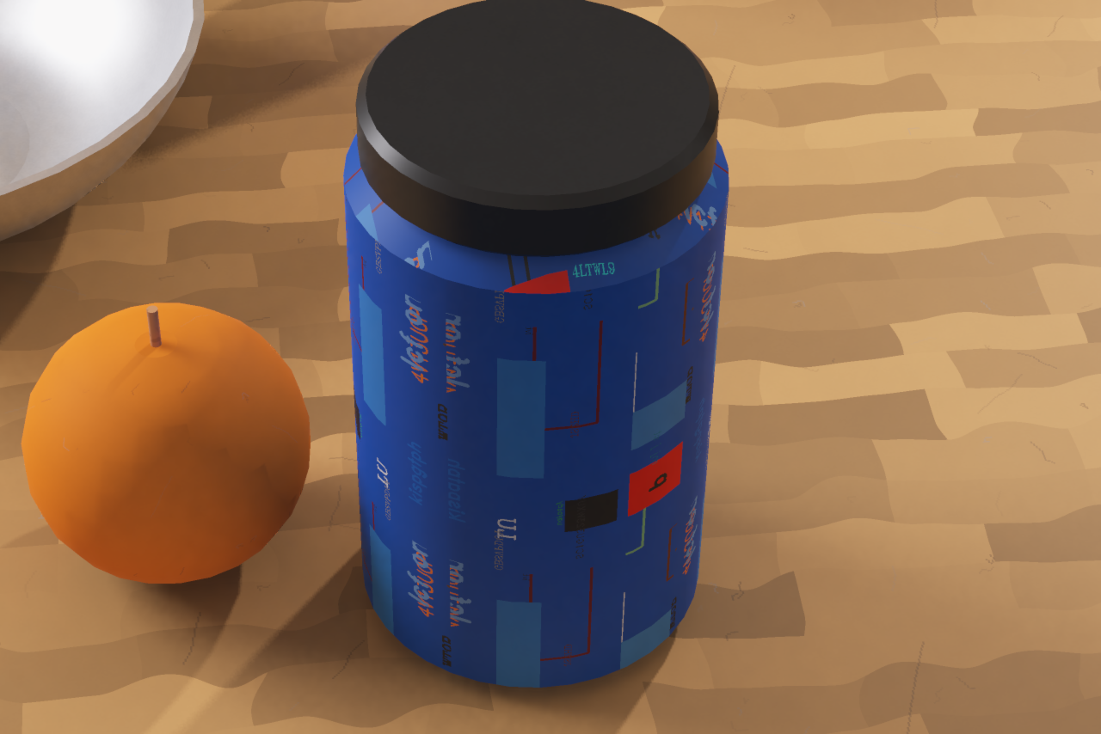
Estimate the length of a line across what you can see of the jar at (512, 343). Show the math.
Actual size ~ 7.6 cm
Edge pixels: (352, 343), (716, 343)
Size in pixels = 716 - 352 = 364 px
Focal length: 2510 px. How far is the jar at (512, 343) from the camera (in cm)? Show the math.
Distance from the camera = focal length * actual size / size in pixels = 2510 * 7.6 / 364 = 52.4 cm
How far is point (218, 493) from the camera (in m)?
0.56
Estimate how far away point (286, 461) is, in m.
0.57
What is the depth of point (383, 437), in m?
0.53
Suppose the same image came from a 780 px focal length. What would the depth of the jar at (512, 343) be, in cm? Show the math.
Distance from the camera = focal length * actual size / size in pixels = 780 * 7.6 / 364 = 16.3 cm
